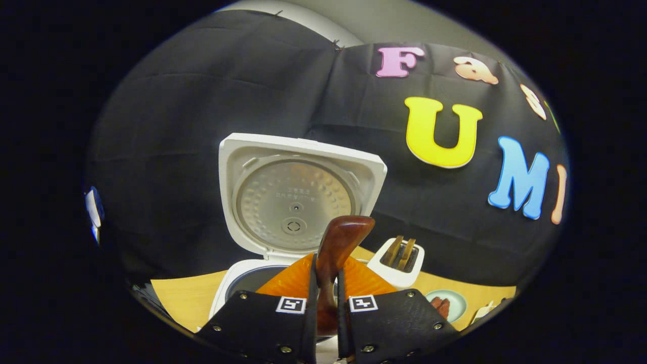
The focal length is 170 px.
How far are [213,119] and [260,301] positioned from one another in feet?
3.102

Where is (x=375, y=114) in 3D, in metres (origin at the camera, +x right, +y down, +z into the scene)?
(0.229, -0.362, 0.644)

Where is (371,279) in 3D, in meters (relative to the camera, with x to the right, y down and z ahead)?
(0.033, 0.075, 0.093)

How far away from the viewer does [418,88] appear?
516mm

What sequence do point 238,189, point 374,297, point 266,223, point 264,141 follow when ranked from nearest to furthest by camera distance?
1. point 374,297
2. point 264,141
3. point 238,189
4. point 266,223

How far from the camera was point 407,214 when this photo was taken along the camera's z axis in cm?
57.6

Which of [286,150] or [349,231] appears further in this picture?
[286,150]

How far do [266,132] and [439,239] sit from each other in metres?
1.031

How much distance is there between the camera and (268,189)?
0.716ft

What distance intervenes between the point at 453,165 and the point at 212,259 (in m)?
1.283

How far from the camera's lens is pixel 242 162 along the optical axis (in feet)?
0.628

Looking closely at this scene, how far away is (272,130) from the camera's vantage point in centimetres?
84.5

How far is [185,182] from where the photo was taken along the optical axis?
0.612 meters

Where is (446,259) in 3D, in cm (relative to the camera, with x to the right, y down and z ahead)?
(48.9, 33.7, 44.9)

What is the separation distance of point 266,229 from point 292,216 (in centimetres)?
5.9

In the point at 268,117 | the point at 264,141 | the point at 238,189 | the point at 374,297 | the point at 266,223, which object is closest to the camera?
the point at 374,297

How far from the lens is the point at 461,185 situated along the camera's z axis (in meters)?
0.444

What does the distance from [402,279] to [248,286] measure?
0.298 metres

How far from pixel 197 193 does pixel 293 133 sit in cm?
67.4

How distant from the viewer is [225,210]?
0.715 feet

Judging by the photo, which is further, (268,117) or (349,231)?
(268,117)

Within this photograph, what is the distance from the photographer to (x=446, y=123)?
0.470 meters
